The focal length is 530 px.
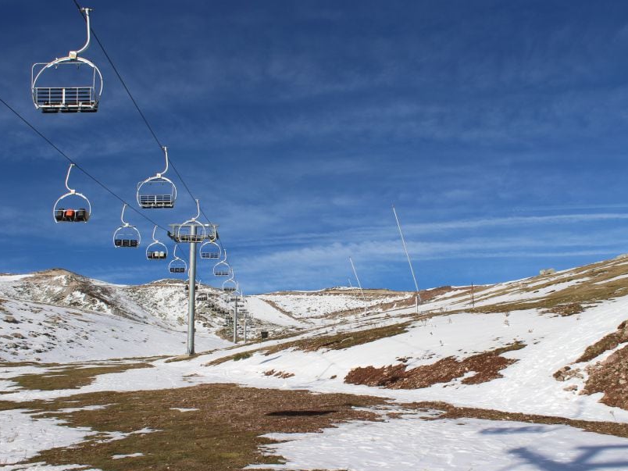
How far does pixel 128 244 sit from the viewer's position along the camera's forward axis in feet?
126

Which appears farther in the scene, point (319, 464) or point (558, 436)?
point (558, 436)

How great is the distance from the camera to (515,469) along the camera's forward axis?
1305 cm

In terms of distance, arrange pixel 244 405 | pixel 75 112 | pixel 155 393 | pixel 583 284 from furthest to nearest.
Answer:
pixel 583 284 > pixel 155 393 > pixel 244 405 > pixel 75 112

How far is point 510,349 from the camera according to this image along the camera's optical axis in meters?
33.1

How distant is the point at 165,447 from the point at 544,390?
1844 cm

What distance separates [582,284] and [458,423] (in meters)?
59.0

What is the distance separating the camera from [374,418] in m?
21.9

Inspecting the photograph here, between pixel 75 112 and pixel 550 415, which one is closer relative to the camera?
pixel 75 112

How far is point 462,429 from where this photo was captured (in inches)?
745

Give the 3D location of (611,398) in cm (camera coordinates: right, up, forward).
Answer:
(1237, -681, 2206)

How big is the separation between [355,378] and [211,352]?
43134 millimetres

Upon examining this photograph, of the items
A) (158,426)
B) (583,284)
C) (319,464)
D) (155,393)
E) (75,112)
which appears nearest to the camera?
(319,464)

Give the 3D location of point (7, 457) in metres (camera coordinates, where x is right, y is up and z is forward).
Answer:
(-8.76, -6.35, 15.21)

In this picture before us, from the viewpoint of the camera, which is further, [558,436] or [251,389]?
[251,389]

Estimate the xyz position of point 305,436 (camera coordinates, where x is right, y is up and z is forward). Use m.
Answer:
(-0.28, -6.82, 18.00)

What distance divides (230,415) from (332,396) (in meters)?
8.27

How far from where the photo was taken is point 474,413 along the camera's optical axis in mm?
22499

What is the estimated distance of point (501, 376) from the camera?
29.4m

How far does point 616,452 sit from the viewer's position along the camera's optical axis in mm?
14492

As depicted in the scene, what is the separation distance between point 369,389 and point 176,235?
34.9m

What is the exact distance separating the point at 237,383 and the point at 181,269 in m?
30.7

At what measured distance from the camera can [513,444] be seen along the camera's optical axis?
16100 millimetres
